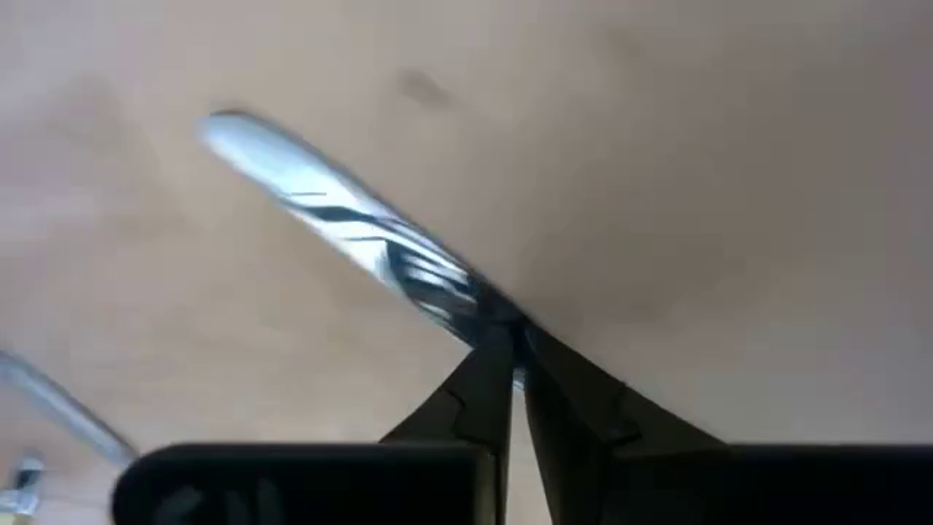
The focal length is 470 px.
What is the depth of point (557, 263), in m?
0.100
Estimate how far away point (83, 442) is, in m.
0.218
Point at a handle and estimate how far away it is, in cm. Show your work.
Location: (470, 309)
Edge pixels: (213, 113), (485, 317)
Apparent size = sqrt((485 - 213)^2 + (317 - 113)^2) = 340 px
Physical size ≈ 8.8 cm
Distance from the camera = focal length * physical size / apparent size = 470 * 8.8 / 340 = 12.2 cm
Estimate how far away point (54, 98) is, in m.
0.142
